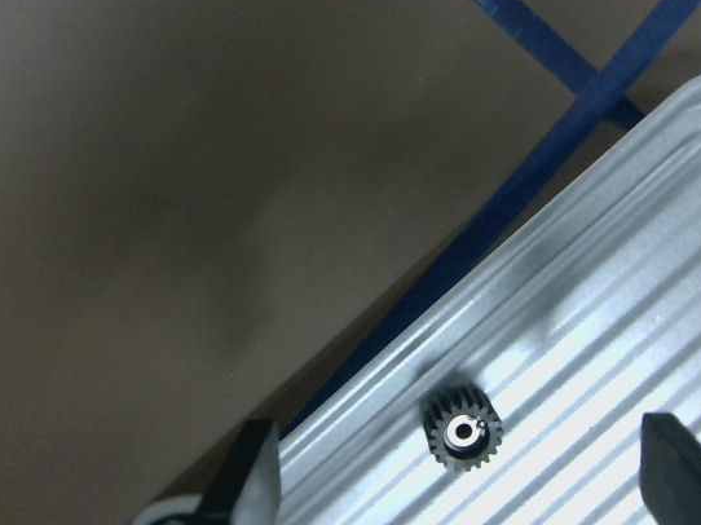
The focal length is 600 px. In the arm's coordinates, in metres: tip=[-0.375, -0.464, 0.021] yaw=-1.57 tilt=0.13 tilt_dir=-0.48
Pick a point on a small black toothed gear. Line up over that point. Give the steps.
Small black toothed gear: pixel (462, 424)
Where the gripper would land: (450, 418)
Error right in the picture ≈ 0.004 m
Error up in the picture ≈ -0.003 m
Picture right, in the arm's axes = (cos(yaw), sin(yaw)) = (cos(-1.57), sin(-1.57)) = (0.001, -1.000)
Picture up, in the arm's axes = (-sin(yaw), cos(yaw)) = (1.000, 0.001)
Move = error right × picture right + error up × picture up = 0.004 × (0.001, -1.000) + (-0.003) × (1.000, 0.001) = (-0.003, -0.004) m
Goal = tip + move = (-0.375, -0.464) + (-0.003, -0.004) = (-0.378, -0.468) m
Length of the move = √((-0.003)² + (-0.004)²) = 0.005 m
Lined up before moving (within 0.02 m)? 0.005 < 0.02, so yes
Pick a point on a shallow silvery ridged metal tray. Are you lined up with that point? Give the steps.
Shallow silvery ridged metal tray: pixel (660, 289)
Where the gripper would land: (450, 418)
Error right in the picture ≈ 0.066 m
Error up in the picture ≈ 0.035 m
Picture right, in the arm's axes = (cos(yaw), sin(yaw)) = (cos(-1.57), sin(-1.57)) = (0.001, -1.000)
Picture up, in the arm's axes = (-sin(yaw), cos(yaw)) = (1.000, 0.001)
Move = error right × picture right + error up × picture up = 0.066 × (0.001, -1.000) + 0.035 × (1.000, 0.001) = (0.035, -0.066) m
Goal = tip + move = (-0.375, -0.464) + (0.035, -0.066) = (-0.340, -0.530) m
Length of the move = √(0.035² + (-0.066)²) = 0.075 m
Lined up (within 0.02 m)? 0.075 ≥ 0.02, so no
